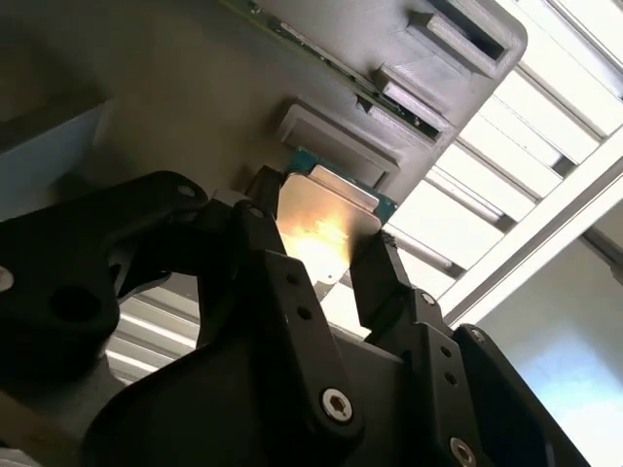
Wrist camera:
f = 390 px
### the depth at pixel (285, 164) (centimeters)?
Approximately 18.5 centimeters.

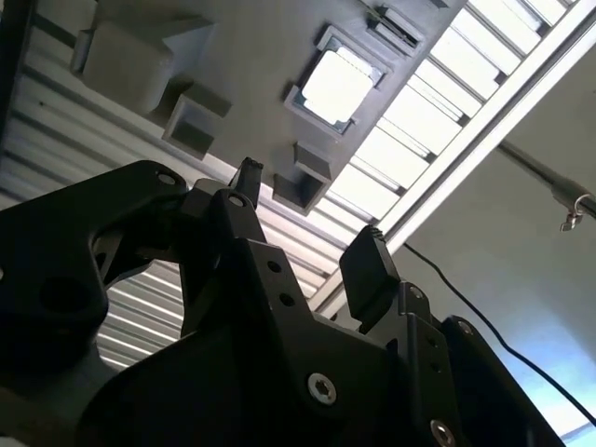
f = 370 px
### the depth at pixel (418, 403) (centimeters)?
Approximately 7.0 centimeters.

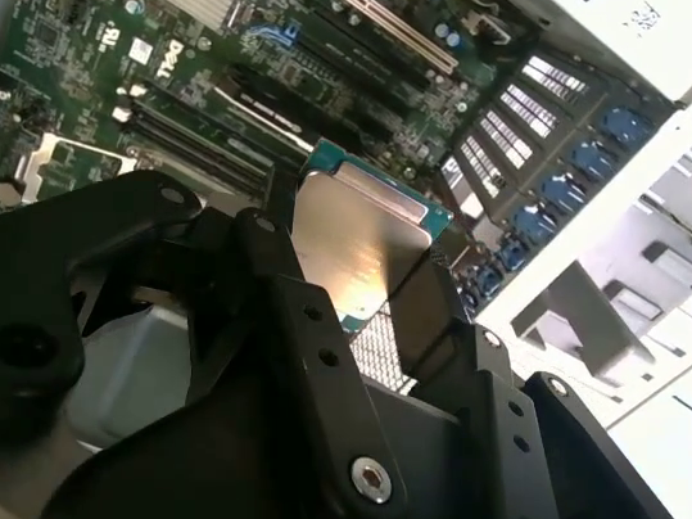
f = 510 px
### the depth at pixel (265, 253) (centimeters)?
Approximately 10.2 centimeters.

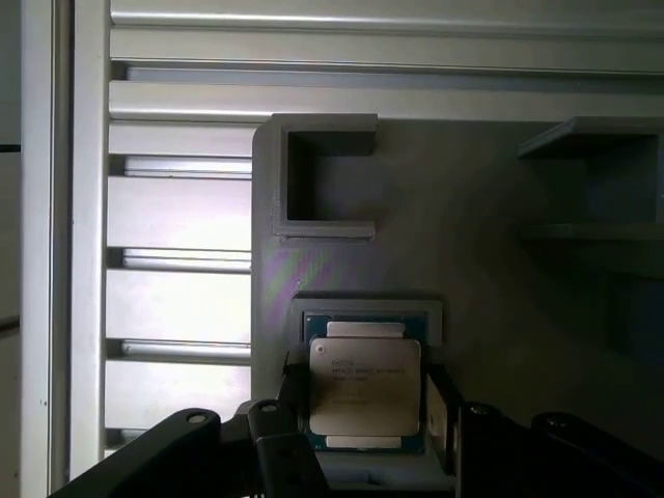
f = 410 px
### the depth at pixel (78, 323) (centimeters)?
Approximately 17.7 centimeters.

